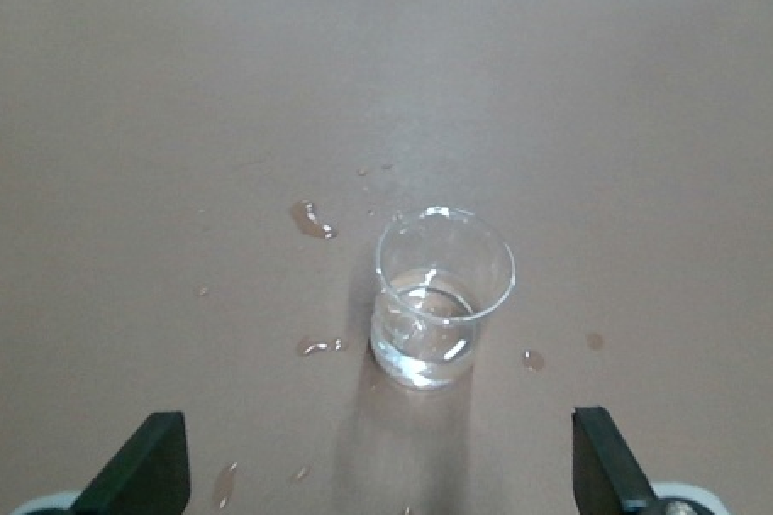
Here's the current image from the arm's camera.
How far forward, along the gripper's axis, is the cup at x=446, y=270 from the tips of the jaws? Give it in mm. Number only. 140
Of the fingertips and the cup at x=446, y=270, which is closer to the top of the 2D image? the cup at x=446, y=270
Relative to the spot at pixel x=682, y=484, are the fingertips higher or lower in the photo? higher
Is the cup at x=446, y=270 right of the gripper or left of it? right
